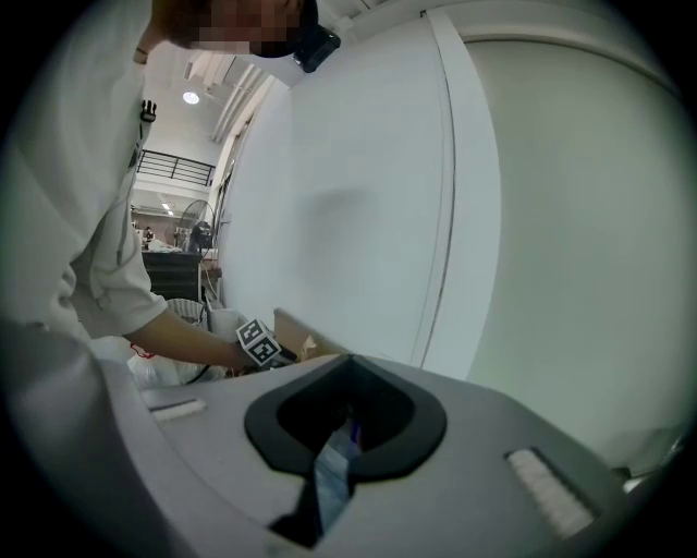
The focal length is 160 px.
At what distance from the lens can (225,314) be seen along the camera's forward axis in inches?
37.60

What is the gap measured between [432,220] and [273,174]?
3.036 feet

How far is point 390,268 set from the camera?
0.40m

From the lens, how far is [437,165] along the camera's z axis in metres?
0.33

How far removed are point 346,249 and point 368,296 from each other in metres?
0.15

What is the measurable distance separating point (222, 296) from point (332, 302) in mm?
1623

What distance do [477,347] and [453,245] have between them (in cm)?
19.9

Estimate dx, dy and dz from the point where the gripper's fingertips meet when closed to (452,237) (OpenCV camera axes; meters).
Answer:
(0.205, -0.125, 0.183)

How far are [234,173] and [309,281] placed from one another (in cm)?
201.7

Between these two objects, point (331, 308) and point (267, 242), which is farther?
point (267, 242)

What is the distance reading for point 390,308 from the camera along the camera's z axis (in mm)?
392

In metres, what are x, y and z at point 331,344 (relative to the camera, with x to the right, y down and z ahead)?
(-0.058, 0.208, 0.460)

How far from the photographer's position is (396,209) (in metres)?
0.39

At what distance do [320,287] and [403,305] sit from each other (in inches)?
11.03

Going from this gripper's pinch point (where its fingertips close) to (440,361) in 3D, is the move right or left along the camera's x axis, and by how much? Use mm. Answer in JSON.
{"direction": "right", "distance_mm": 187}

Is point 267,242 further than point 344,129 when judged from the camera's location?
Yes

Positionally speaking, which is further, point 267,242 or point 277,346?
point 267,242

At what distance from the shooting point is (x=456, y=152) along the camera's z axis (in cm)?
27.5

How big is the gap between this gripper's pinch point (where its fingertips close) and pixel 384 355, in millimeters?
337

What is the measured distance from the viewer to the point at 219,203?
368.6 cm

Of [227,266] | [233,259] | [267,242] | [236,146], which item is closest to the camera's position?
[267,242]

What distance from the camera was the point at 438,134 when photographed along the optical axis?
323mm

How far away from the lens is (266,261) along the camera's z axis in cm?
79.6

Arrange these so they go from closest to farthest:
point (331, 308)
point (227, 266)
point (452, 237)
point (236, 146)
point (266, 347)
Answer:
point (452, 237), point (266, 347), point (331, 308), point (227, 266), point (236, 146)

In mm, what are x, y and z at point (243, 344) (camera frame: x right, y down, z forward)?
(-235, 155, 305)

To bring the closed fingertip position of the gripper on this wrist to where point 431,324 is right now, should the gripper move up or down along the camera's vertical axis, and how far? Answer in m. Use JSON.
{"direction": "down", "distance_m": 0.052}

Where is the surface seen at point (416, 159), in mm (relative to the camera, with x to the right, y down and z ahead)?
(168, -296, 361)
